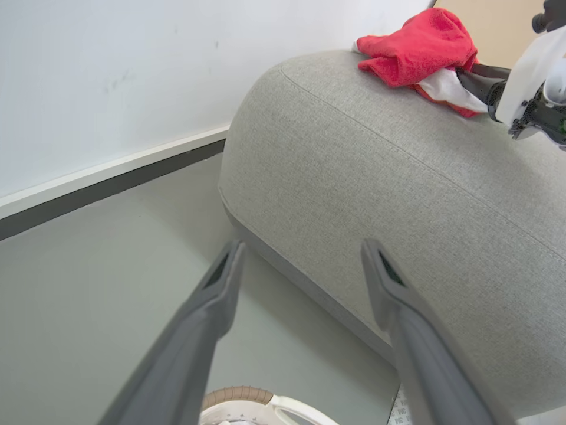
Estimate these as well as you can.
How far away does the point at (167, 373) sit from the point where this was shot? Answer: Maybe 6.0 cm.
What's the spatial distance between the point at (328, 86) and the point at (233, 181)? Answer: Estimated: 18.7 cm.
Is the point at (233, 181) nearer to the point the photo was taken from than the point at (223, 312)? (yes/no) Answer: no
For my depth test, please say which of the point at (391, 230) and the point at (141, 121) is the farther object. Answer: The point at (141, 121) is the farther one.
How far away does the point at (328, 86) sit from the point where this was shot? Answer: 34.6 cm from the camera.
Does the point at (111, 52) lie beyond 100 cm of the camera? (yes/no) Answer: no
